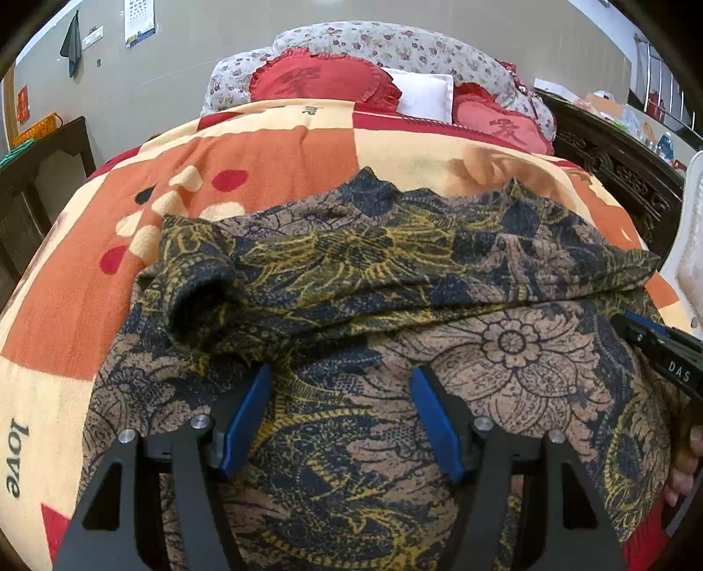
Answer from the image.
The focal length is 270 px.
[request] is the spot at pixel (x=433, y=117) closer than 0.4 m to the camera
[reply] No
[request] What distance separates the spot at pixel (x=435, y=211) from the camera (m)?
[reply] It's about 0.185 m away.
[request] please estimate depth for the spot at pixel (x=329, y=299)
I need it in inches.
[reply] The spot at pixel (x=329, y=299) sits about 4.6 in away.
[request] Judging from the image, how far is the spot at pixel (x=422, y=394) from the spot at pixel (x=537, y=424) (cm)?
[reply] Roughly 6.1 cm.
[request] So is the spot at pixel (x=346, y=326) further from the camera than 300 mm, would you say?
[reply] No
